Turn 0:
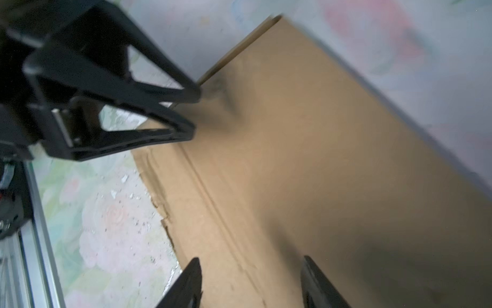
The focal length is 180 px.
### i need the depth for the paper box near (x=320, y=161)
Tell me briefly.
Roughly 0.146 m from the viewpoint.

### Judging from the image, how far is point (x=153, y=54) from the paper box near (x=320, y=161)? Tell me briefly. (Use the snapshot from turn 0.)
Roughly 0.149 m in a straight line.

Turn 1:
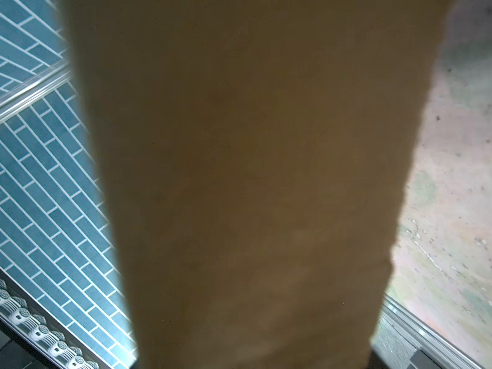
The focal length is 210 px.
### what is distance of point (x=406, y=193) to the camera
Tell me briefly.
I'd estimate 0.166 m.

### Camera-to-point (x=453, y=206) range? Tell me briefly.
The depth is 0.134 m.

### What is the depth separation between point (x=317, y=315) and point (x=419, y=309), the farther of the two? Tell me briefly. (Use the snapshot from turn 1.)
Roughly 0.140 m.

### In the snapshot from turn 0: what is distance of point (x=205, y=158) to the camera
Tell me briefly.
Roughly 0.172 m from the viewpoint.

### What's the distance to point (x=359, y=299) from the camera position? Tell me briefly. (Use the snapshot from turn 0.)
About 0.116 m.

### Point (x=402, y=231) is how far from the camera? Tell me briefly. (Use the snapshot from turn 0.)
I'd estimate 0.121 m.

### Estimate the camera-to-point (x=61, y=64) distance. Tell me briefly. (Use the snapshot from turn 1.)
Depth: 0.625 m.

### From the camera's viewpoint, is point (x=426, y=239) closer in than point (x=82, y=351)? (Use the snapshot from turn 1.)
yes

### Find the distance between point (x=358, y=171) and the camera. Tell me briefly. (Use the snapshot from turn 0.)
Estimated at 0.137 m.

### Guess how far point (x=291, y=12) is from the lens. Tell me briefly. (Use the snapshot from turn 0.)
0.258 m.

